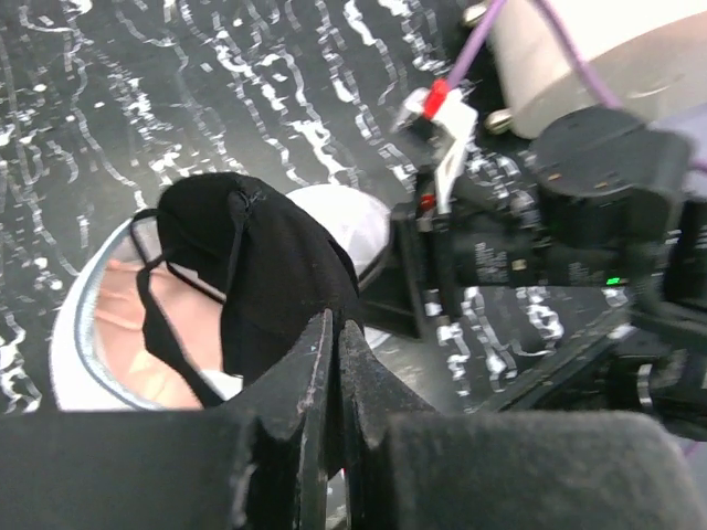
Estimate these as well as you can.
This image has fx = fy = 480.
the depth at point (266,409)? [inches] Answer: 3.1 inches
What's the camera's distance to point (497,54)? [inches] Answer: 18.6 inches
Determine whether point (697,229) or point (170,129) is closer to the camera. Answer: point (697,229)
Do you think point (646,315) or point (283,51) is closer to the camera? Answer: point (646,315)
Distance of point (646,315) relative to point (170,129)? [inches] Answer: 15.5 inches
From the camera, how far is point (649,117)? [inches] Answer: 19.5 inches
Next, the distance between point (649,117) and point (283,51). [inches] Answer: 14.9 inches
